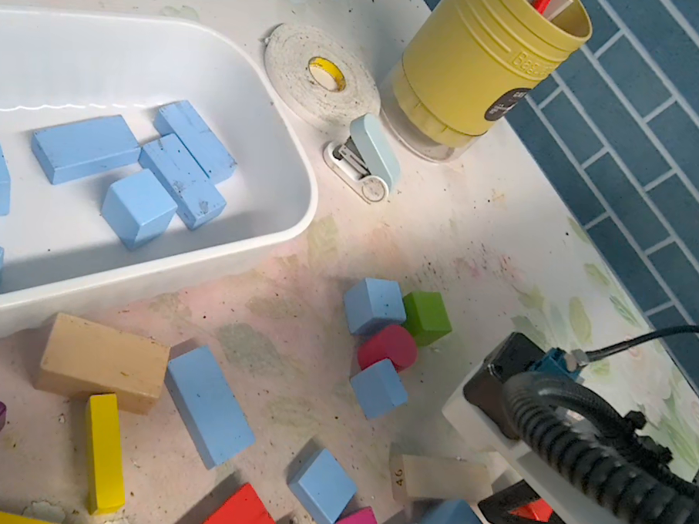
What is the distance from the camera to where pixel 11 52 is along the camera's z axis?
0.893ft

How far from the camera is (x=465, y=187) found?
0.561 m

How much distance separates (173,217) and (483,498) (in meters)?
0.273

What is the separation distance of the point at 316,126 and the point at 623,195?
0.434 m

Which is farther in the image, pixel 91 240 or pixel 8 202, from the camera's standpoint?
pixel 91 240

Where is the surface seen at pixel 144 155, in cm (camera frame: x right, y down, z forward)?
(-13.8, -6.6, 33.0)

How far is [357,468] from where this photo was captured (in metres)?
0.334

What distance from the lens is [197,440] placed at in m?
0.274

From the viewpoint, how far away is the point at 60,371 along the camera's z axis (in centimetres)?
23.1

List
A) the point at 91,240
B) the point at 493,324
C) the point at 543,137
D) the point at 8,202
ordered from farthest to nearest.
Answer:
the point at 543,137 → the point at 493,324 → the point at 91,240 → the point at 8,202

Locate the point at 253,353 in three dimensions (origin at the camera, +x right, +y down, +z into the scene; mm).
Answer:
(-64, 56, 328)

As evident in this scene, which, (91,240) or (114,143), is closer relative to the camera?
(91,240)

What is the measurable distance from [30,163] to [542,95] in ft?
2.087

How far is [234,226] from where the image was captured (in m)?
0.361

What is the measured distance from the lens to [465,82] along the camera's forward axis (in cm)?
47.0

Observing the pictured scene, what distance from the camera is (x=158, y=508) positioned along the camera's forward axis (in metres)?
0.255

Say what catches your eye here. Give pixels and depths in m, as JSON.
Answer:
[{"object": "long brick", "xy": [208, 403], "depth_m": 0.280}]

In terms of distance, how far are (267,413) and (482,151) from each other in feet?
1.372
